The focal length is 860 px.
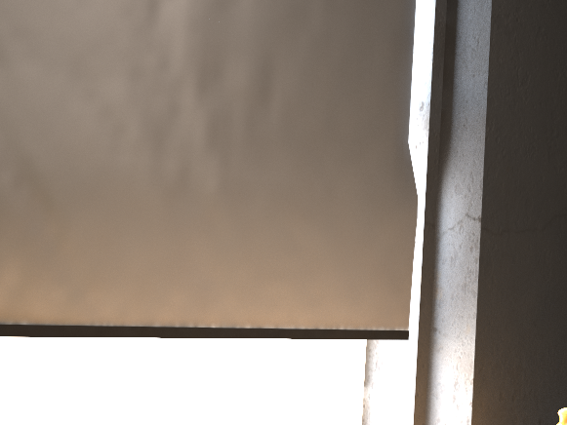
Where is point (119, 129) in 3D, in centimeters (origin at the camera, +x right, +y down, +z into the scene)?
(-42, -22, 227)

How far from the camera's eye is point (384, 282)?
106 inches

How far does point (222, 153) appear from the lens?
242 cm

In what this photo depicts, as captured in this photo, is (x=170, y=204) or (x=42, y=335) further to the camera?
(x=170, y=204)

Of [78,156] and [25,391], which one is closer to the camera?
[78,156]

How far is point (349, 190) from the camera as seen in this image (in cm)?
263

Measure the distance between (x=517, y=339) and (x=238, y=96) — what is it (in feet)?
3.77

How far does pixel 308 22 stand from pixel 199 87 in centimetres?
42

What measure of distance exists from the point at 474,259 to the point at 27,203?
1309mm

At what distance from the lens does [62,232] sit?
2194mm

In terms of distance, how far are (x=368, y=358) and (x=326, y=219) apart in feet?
2.11

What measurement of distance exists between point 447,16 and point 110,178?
50.3 inches

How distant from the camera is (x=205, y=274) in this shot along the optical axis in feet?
7.83

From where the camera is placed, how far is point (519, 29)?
2.71m

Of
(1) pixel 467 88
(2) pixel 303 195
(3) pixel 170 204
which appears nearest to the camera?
(3) pixel 170 204

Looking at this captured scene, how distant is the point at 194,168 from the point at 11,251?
527 mm

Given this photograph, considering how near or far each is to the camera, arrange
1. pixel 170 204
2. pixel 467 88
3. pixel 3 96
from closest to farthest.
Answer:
pixel 3 96 < pixel 170 204 < pixel 467 88

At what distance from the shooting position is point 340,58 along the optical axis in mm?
2633

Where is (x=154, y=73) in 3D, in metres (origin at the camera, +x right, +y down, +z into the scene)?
(-0.34, -0.37, 2.33)

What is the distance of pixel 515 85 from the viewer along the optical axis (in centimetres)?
270

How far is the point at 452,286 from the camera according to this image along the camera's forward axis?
2700 millimetres

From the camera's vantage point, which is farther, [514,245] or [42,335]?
[514,245]

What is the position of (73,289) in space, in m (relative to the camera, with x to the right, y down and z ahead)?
(-0.53, 0.20, 2.21)
